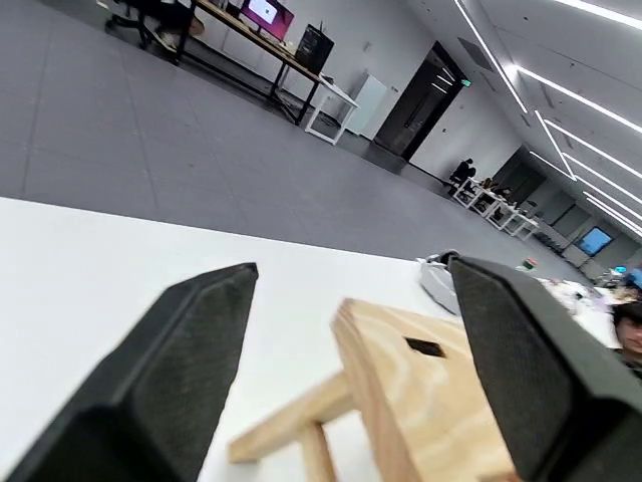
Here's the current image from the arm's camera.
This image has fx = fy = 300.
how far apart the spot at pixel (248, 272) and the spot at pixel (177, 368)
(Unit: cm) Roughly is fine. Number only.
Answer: 4
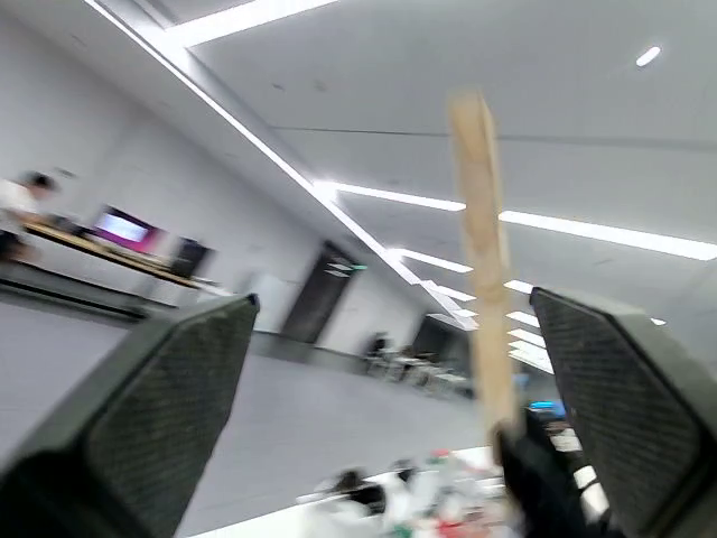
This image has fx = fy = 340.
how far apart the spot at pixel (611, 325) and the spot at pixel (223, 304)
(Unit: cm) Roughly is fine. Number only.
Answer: 8
